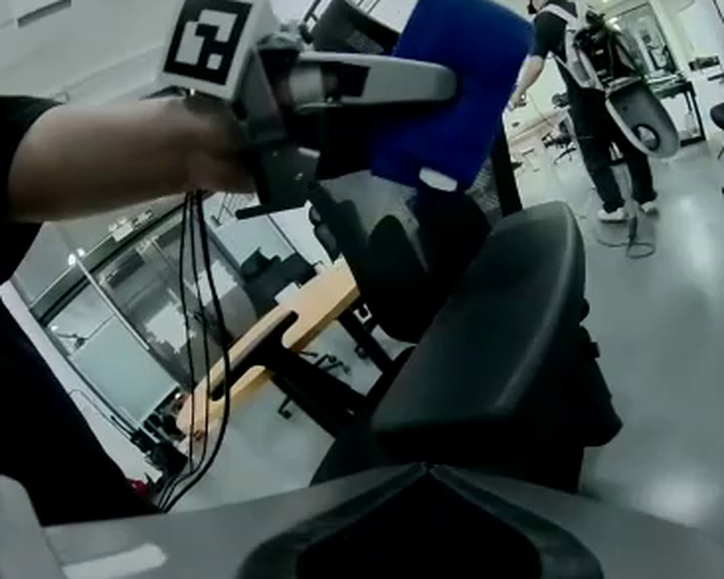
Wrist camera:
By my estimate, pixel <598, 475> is 57.3 cm from the camera.
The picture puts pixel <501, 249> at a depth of 19.6 cm.
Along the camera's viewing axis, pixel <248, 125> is 17.7 cm out.
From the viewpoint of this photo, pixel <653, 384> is 63.8 cm away.
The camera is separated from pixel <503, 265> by 17.5 cm.
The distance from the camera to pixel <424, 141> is 19.8 cm.
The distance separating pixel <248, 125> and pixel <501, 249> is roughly 18.6 cm.
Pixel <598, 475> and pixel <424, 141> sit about 95.2 cm from each other.
